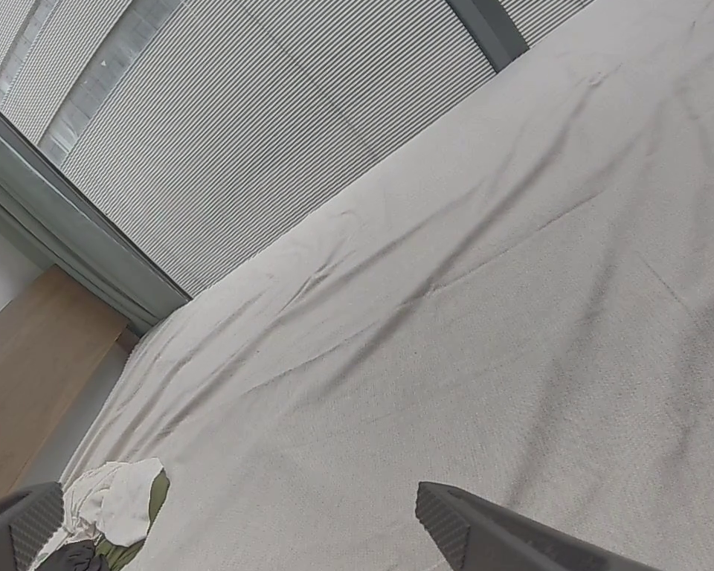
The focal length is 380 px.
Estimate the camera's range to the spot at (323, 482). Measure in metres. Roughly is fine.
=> approx. 0.36 metres
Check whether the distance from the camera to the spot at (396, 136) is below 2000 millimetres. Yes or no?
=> yes
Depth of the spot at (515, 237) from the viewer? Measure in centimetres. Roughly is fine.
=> approx. 47 centimetres
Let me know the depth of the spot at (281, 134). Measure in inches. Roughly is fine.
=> approx. 45 inches
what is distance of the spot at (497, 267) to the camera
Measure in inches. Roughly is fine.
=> approx. 18 inches
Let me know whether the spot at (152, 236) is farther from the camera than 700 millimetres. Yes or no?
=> yes
